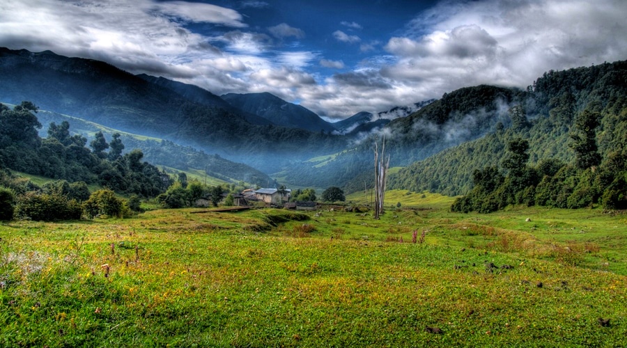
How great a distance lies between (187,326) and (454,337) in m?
7.61

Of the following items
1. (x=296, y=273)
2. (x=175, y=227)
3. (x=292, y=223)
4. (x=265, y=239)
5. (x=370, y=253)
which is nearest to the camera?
(x=296, y=273)

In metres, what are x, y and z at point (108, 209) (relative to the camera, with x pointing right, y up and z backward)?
(-26.86, -4.61, -45.78)

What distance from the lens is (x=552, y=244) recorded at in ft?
93.1

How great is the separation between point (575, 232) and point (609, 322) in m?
32.3

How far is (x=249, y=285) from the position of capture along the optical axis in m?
13.1

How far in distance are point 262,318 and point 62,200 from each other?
33.8m

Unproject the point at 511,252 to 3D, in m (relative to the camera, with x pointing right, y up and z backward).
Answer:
(14.97, -5.99, -26.50)

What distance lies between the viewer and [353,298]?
40.9ft

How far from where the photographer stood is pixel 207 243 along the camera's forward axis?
68.3ft

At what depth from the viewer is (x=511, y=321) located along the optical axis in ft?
37.2

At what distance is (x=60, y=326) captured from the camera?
819 centimetres

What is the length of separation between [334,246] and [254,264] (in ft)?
24.8

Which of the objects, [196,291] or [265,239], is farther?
[265,239]

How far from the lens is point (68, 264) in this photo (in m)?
11.0

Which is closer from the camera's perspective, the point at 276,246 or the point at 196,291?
the point at 196,291

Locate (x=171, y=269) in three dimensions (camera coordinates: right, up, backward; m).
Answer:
(-5.70, -3.81, -14.00)

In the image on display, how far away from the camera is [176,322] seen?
949 cm

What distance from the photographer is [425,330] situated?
10.5 metres

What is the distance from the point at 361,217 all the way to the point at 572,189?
4034 cm

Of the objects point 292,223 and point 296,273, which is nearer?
point 296,273

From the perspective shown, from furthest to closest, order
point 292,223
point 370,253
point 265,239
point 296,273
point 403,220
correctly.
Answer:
point 403,220 → point 292,223 → point 265,239 → point 370,253 → point 296,273

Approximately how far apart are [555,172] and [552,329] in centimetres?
8334
